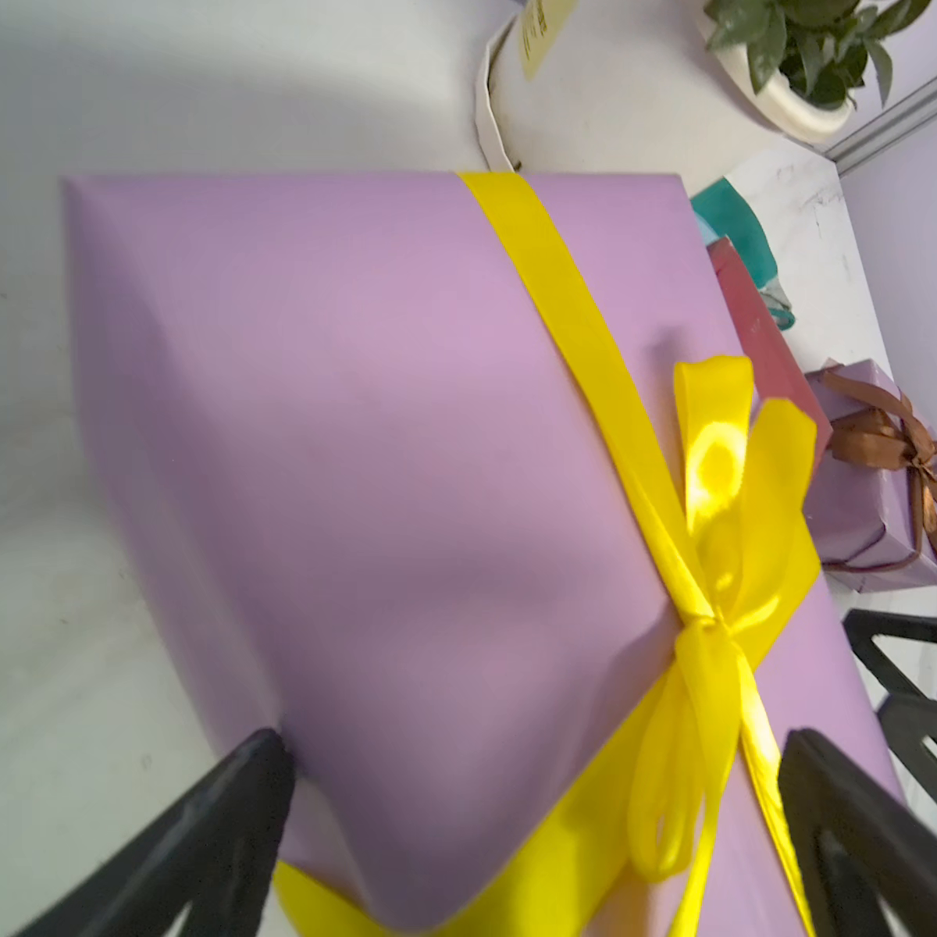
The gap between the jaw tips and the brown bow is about 36cm.
